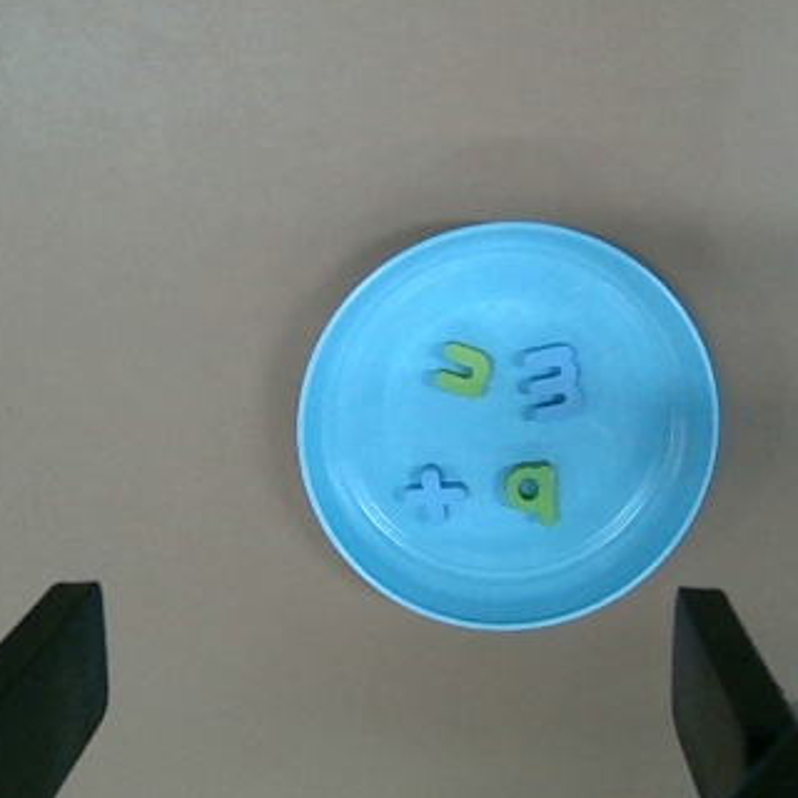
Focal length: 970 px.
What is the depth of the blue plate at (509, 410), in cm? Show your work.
True span ≈ 19.9 cm
Edges: (300, 426), (716, 426)
Span in pixels = 716 − 300 = 416 px
Depth = focal length × true span ÷ span in pixels = 970 × 19.9 ÷ 416 = 46.4 cm
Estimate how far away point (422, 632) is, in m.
0.498
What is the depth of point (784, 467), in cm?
49.5
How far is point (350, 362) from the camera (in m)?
0.466
